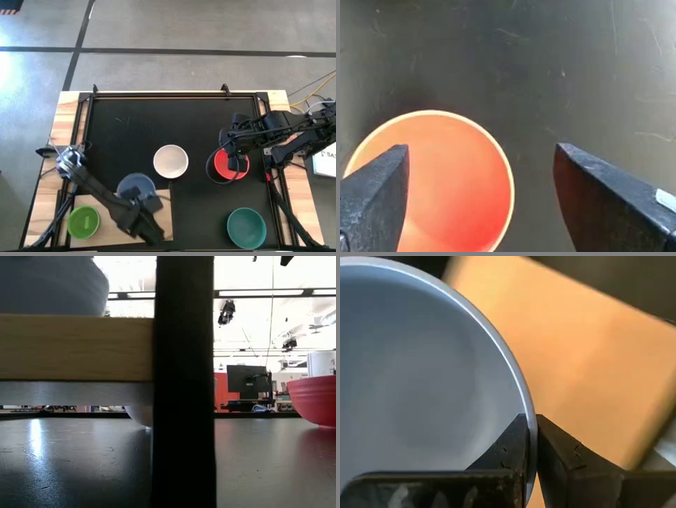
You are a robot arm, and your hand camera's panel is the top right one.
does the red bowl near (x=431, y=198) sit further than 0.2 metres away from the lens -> yep
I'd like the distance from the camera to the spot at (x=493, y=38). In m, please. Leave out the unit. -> 0.387
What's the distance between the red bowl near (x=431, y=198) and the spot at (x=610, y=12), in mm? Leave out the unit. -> 293
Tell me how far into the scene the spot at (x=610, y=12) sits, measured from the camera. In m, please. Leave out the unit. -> 0.430
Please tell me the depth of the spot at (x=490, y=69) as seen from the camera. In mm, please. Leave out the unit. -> 388
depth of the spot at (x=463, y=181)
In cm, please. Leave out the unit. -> 36.3
